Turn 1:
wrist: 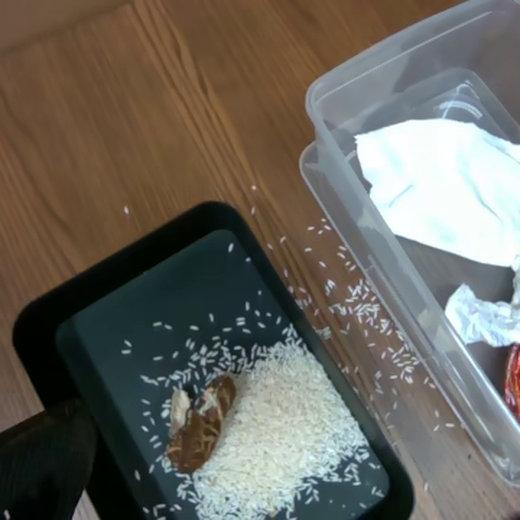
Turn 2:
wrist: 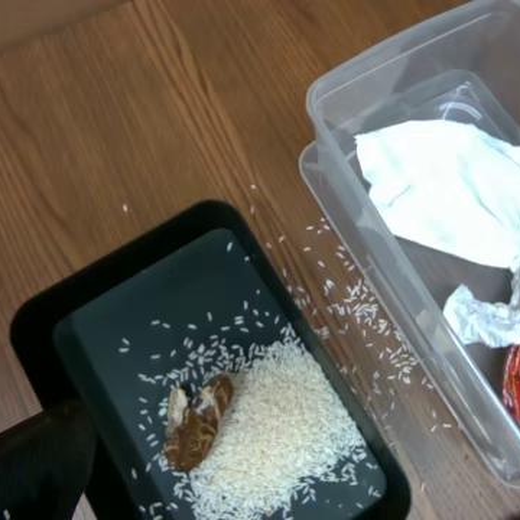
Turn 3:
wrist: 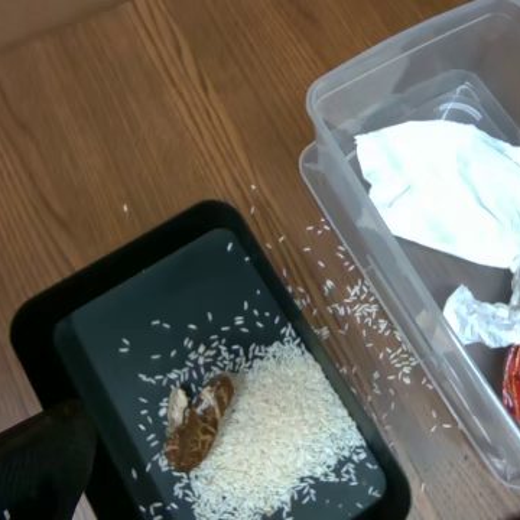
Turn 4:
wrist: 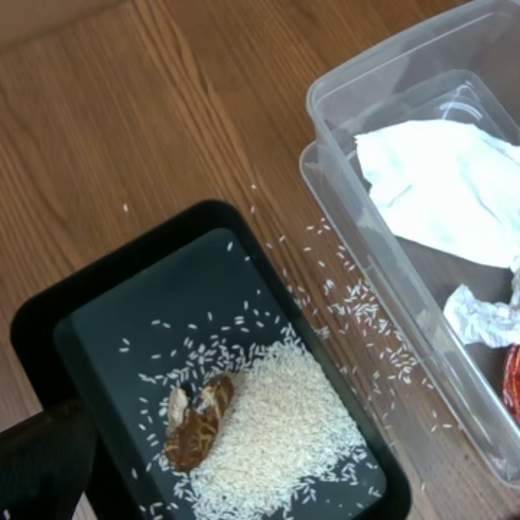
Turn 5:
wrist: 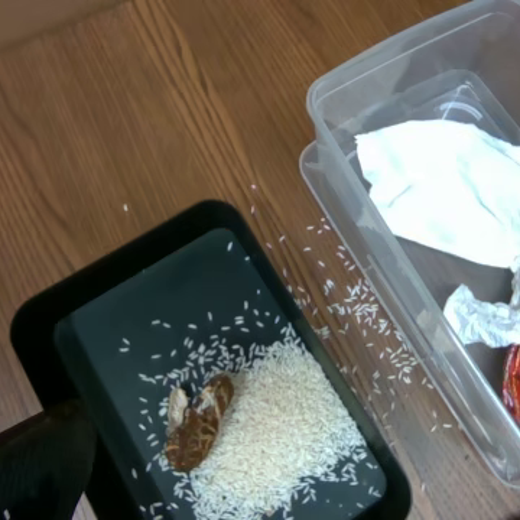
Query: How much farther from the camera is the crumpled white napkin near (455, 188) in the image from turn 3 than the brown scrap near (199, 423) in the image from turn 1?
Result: 5.1cm
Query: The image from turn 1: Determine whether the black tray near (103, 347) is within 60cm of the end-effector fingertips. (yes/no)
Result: yes
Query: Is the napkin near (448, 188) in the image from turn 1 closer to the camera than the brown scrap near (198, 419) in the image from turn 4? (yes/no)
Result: no
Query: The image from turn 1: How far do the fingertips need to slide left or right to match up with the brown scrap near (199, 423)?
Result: left by 8.7cm
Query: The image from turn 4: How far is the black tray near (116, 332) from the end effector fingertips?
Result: ~32.1cm
